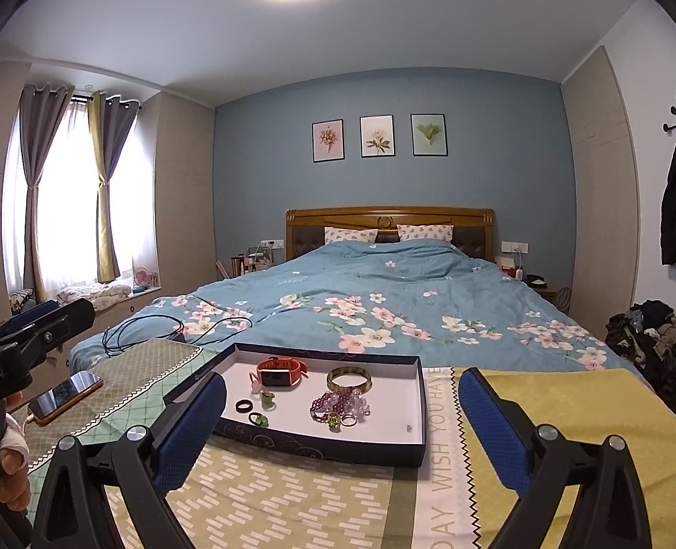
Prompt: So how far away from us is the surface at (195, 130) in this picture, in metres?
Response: roughly 2.53 m

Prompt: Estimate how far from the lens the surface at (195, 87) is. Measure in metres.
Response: roughly 2.16 m

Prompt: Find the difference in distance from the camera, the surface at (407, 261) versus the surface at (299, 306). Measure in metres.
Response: roughly 0.99 m

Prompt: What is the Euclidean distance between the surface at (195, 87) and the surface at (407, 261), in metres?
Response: roughly 2.62 m

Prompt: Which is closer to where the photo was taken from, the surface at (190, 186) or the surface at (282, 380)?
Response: the surface at (282, 380)

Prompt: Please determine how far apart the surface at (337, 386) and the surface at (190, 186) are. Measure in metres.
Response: roughly 2.89 m

